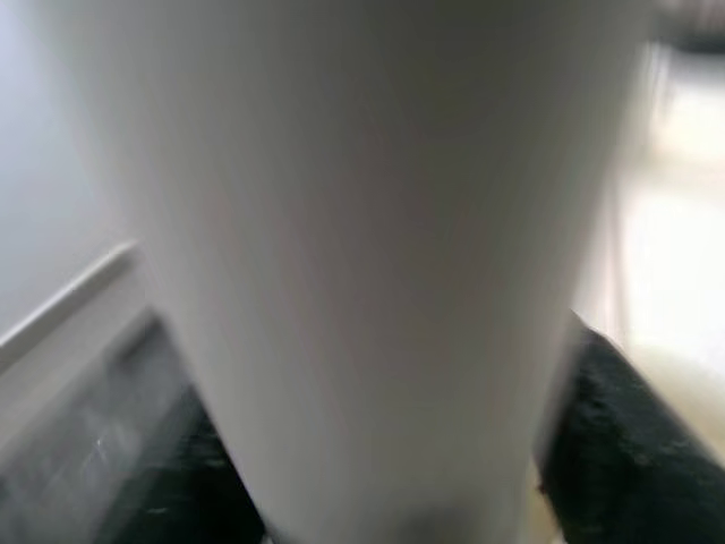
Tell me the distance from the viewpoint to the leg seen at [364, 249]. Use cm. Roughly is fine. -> Around 5 cm.
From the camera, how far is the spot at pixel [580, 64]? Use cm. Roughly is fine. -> Maybe 4 cm.
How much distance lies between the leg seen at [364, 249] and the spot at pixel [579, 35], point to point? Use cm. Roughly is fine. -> Just about 3 cm.
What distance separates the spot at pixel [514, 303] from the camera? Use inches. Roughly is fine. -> Looks like 2 in.
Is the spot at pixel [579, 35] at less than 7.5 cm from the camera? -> Yes
